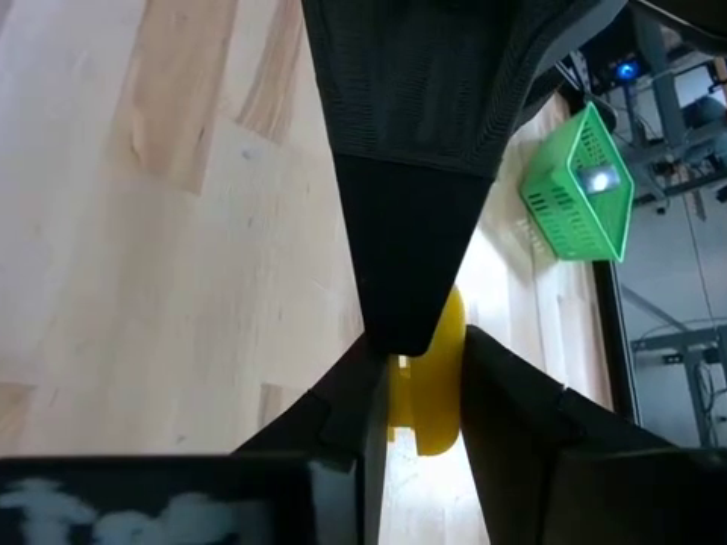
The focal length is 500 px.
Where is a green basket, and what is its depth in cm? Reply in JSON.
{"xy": [583, 220], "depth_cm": 44.1}
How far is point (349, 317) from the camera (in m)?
0.274
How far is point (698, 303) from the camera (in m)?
3.722
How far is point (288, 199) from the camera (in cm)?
26.5
